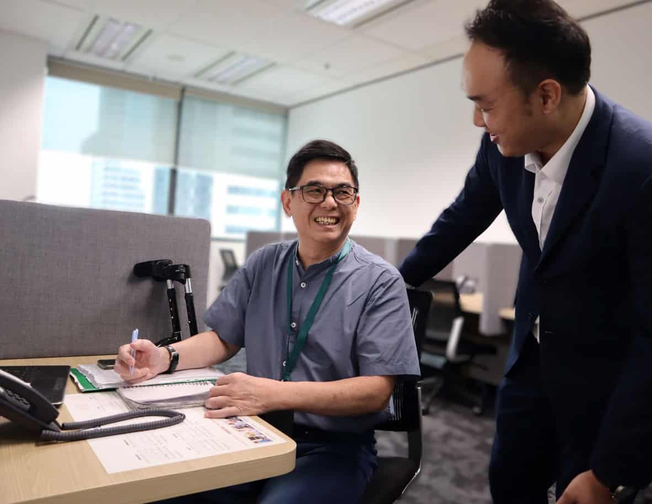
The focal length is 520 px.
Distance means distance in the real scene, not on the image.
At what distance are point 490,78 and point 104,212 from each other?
109cm

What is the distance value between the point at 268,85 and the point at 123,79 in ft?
5.66

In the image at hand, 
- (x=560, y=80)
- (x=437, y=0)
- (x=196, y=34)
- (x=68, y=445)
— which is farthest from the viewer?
(x=196, y=34)

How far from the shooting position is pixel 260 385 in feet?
3.44

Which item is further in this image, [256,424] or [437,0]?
[437,0]

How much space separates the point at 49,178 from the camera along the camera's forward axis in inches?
235

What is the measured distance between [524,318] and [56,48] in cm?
584

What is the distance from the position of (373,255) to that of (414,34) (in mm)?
3518

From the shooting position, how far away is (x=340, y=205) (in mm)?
1360

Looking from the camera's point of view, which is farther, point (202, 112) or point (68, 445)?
point (202, 112)

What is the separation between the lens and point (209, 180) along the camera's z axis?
696 centimetres

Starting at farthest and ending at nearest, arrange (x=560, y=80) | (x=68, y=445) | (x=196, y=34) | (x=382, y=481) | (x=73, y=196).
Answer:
(x=73, y=196) → (x=196, y=34) → (x=382, y=481) → (x=560, y=80) → (x=68, y=445)

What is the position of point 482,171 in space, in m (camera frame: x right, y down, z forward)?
(0.40, -0.20, 1.32)

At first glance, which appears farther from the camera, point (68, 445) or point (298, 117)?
point (298, 117)

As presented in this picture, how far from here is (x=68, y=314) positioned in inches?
56.9

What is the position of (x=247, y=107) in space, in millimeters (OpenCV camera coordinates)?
(-1060, -1967, 7051)

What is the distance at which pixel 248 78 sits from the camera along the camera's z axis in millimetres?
6047

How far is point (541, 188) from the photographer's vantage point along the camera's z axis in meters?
1.08

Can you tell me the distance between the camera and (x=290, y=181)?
55.7 inches

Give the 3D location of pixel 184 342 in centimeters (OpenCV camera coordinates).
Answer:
(-36, 23, 131)

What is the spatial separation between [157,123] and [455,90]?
371 centimetres

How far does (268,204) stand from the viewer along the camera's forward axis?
24.6ft

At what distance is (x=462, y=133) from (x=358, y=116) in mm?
1655
